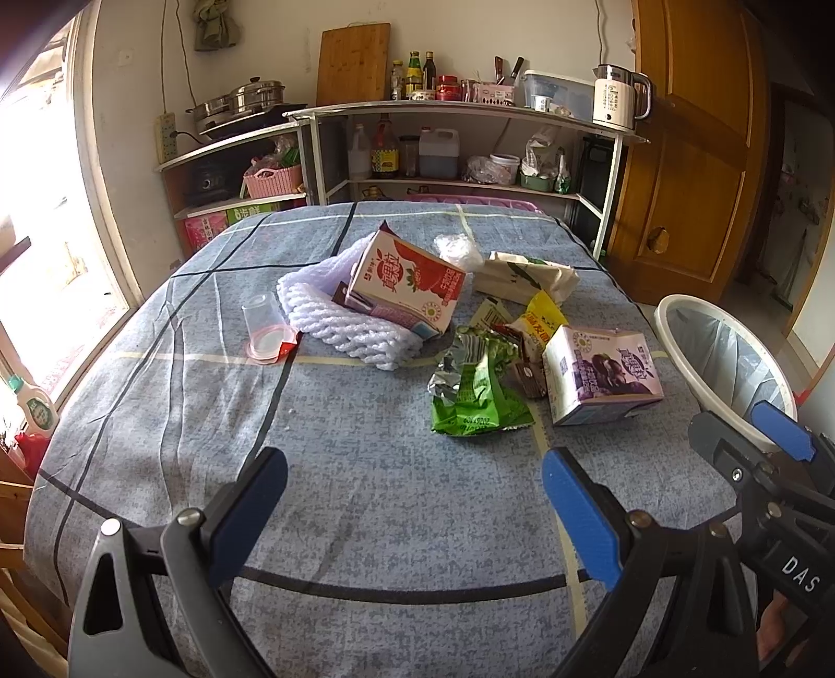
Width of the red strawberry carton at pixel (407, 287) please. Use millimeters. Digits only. 74
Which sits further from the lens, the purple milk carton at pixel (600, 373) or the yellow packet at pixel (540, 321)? yellow packet
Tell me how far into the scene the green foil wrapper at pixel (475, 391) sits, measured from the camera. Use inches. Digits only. 6.7
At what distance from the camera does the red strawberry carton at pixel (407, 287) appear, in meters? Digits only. 0.213
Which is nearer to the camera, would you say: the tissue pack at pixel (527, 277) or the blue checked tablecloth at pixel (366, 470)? blue checked tablecloth
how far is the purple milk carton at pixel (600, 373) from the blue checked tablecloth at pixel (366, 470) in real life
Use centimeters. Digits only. 14.0
